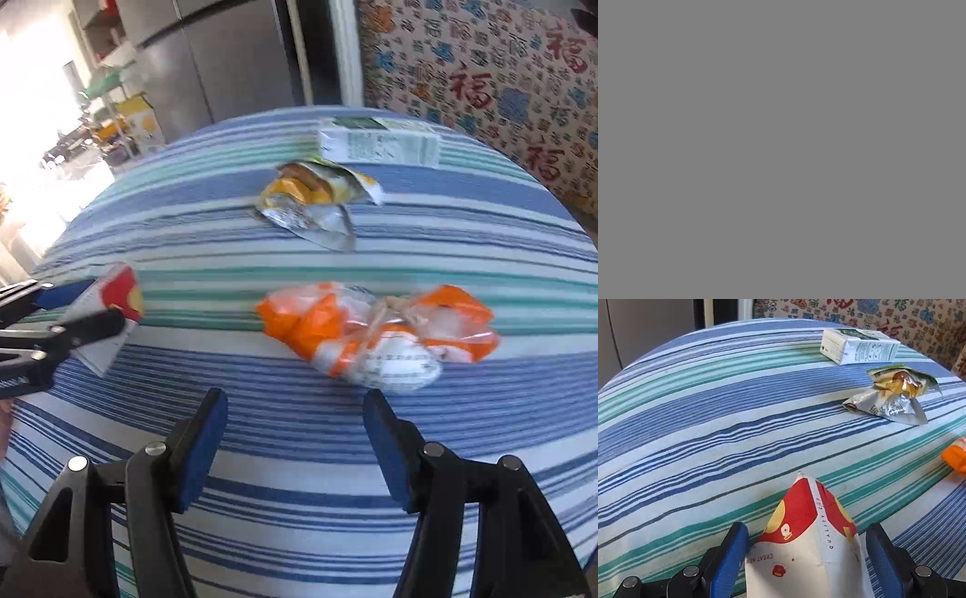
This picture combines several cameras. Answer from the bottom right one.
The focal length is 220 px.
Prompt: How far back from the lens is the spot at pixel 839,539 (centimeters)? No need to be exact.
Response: It's roughly 9 centimeters from the lens.

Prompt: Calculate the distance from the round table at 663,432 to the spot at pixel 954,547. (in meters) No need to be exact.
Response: They're about 0.24 meters apart.

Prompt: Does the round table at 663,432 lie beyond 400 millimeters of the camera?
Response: no

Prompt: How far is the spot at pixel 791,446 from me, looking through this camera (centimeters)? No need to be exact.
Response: Roughly 16 centimeters from the viewpoint.

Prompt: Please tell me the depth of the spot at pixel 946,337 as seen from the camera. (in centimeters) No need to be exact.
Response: Close to 67 centimeters.

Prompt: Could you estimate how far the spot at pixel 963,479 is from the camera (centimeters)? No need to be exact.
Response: About 15 centimeters.

